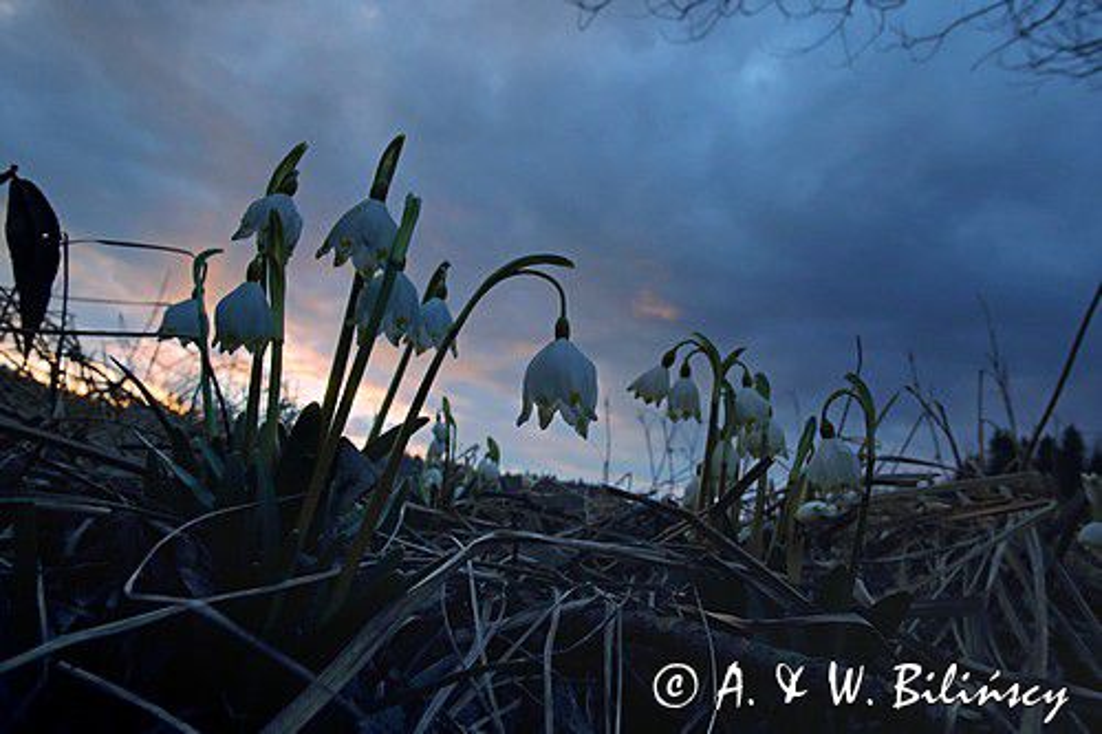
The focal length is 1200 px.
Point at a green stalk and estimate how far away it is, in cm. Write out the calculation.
Position in the image: (353, 382)
Edge pixels: (287, 567), (415, 197)
Size in pixels = sqrt((415 - 287)^2 + (567 - 197)^2) = 392 px
Physical size ≈ 9.0 cm
Depth = focal length * physical size / size in pixels = 1200 * 9.0 / 392 = 27.6 cm
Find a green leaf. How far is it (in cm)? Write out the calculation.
Position in the image: (300, 452)
Edge pixels: (283, 497), (316, 404)
Size in pixels = sqrt((316 - 283)^2 + (497 - 404)^2) = 99 px
Physical size ≈ 2.6 cm
Depth = focal length * physical size / size in pixels = 1200 * 2.6 / 99 = 31.5 cm
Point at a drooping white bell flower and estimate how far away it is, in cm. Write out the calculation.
Position in the image: (560, 384)
Edge pixels: (560, 320), (567, 424)
Size in pixels = sqrt((567 - 560)^2 + (424 - 320)^2) = 104 px
Physical size ≈ 2.7 cm
Depth = focal length * physical size / size in pixels = 1200 * 2.7 / 104 = 31.2 cm
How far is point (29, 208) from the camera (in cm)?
30.2
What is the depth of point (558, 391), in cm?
31.5
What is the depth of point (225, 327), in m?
0.305
